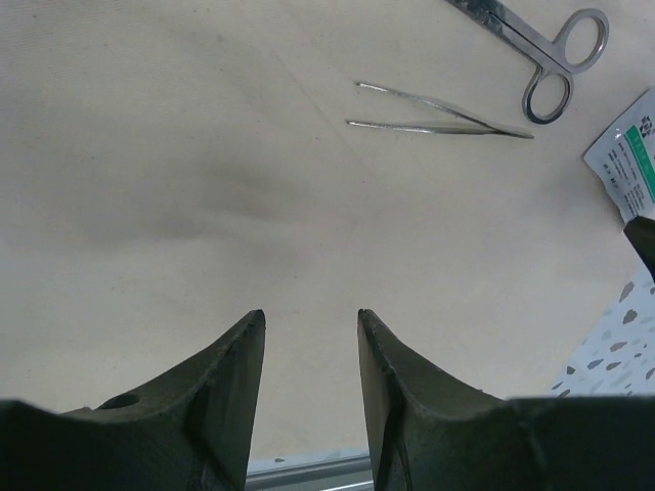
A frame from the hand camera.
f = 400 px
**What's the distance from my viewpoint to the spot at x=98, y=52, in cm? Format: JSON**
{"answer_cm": 12.9}

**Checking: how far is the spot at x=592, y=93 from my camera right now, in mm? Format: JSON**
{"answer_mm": 203}

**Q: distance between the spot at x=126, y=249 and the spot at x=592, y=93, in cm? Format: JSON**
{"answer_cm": 23.7}

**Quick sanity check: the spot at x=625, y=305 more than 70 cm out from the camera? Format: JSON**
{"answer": false}

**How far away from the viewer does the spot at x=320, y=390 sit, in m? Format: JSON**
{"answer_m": 0.252}

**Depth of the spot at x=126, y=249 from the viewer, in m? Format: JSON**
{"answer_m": 0.165}

